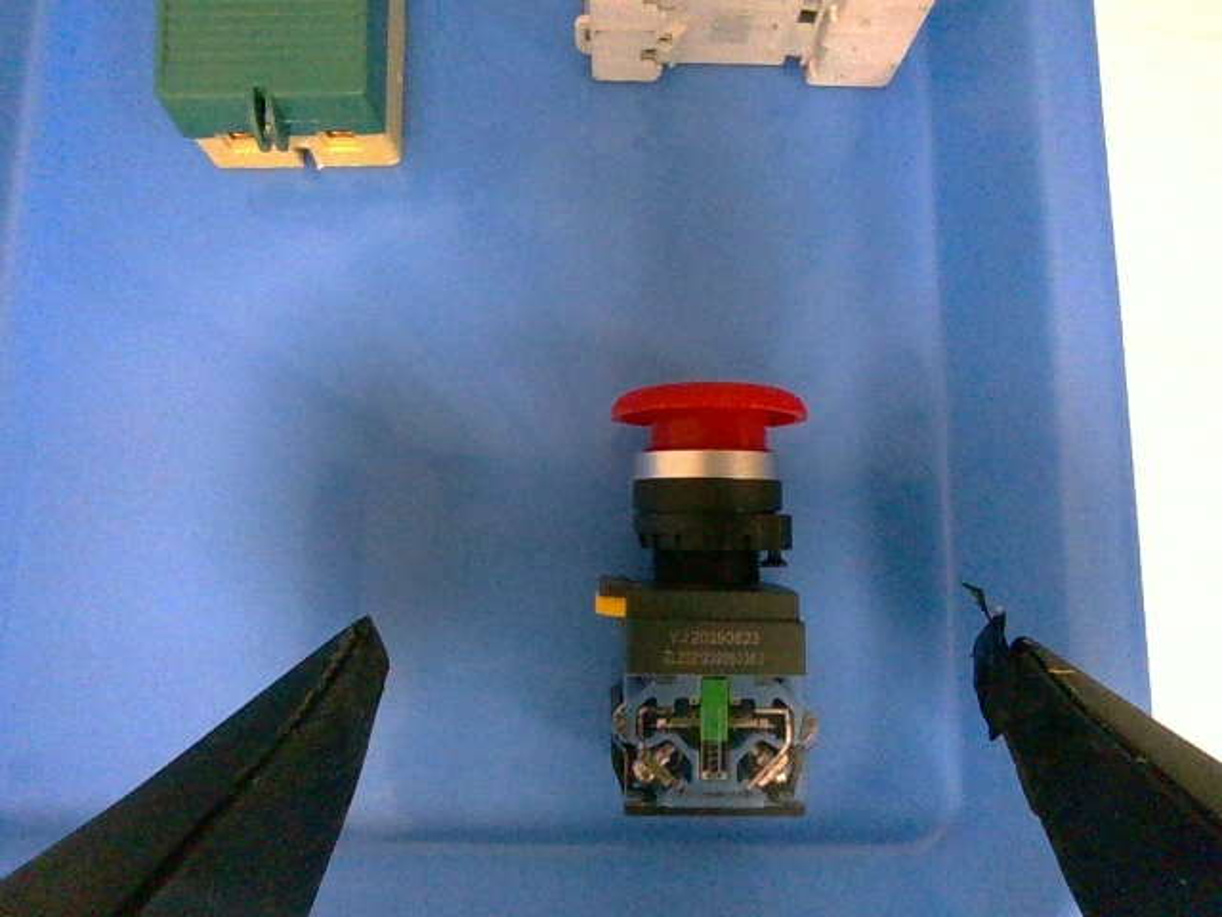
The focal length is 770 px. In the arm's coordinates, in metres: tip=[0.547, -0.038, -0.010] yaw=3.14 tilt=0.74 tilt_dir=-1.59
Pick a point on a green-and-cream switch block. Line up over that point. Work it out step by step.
Green-and-cream switch block: pixel (277, 77)
Going straight down, the gripper lands at: (655, 631)
Offset right in the picture ~ -0.076 m
Offset up in the picture ~ 0.106 m
Picture right, in the arm's axes = (cos(yaw), sin(yaw)) = (cos(3.14), sin(3.14)) = (-1.000, 0.002)
Picture up, in the arm's axes = (-sin(yaw), cos(yaw)) = (-0.002, -1.000)
Move = offset right * picture right + offset up * picture up = -0.076 * (-1.000, 0.002) + 0.106 * (-0.002, -1.000) = (0.076, -0.106) m
New position = tip + move = (0.547, -0.038) + (0.076, -0.106) = (0.623, -0.144) m
Distance to move = sqrt(0.076**2 + (-0.106)**2) = 0.130 m
Already lined up (within 0.02 m)? 0.130 >= 0.02, so no
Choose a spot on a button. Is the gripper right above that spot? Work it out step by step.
Button: pixel (707, 593)
Going straight down, the gripper lands at: (655, 631)
Offset right in the picture ~ 0.009 m
Offset up in the picture ~ 0.007 m
Picture right, in the arm's axes = (cos(yaw), sin(yaw)) = (cos(3.14), sin(3.14)) = (-1.000, 0.002)
Picture up, in the arm's axes = (-sin(yaw), cos(yaw)) = (-0.002, -1.000)
Move = offset right * picture right + offset up * picture up = 0.009 * (-1.000, 0.002) + 0.007 * (-0.002, -1.000) = (-0.009, -0.007) m
New position = tip + move = (0.547, -0.038) + (-0.009, -0.007) = (0.538, -0.045) m
Distance to move = sqrt((-0.009)**2 + (-0.007)**2) = 0.011 m
Lined up (within 0.02 m)? 0.011 < 0.02, so yes
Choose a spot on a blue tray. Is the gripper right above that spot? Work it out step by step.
Blue tray: pixel (382, 478)
Going straight down, the gripper lands at: (655, 631)
Offset right in the picture ~ -0.058 m
Offset up in the picture ~ 0.033 m
Picture right, in the arm's axes = (cos(yaw), sin(yaw)) = (cos(3.14), sin(3.14)) = (-1.000, 0.002)
Picture up, in the arm's axes = (-sin(yaw), cos(yaw)) = (-0.002, -1.000)
Move = offset right * picture right + offset up * picture up = -0.058 * (-1.000, 0.002) + 0.033 * (-0.002, -1.000) = (0.058, -0.033) m
New position = tip + move = (0.547, -0.038) + (0.058, -0.033) = (0.605, -0.071) m
Distance to move = sqrt(0.058**2 + (-0.033)**2) = 0.067 m
Lined up (within 0.02 m)? 0.067 >= 0.02, so no
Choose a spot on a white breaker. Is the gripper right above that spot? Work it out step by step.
White breaker: pixel (755, 35)
Going straight down, the gripper lands at: (655, 631)
Offset right in the picture ~ 0.024 m
Offset up in the picture ~ 0.135 m
Picture right, in the arm's axes = (cos(yaw), sin(yaw)) = (cos(3.14), sin(3.14)) = (-1.000, 0.002)
Picture up, in the arm's axes = (-sin(yaw), cos(yaw)) = (-0.002, -1.000)
Move = offset right * picture right + offset up * picture up = 0.024 * (-1.000, 0.002) + 0.135 * (-0.002, -1.000) = (-0.024, -0.135) m
New position = tip + move = (0.547, -0.038) + (-0.024, -0.135) = (0.523, -0.173) m
Distance to move = sqrt((-0.024)**2 + (-0.135)**2) = 0.137 m
Lined up (within 0.02 m)? 0.137 >= 0.02, so no
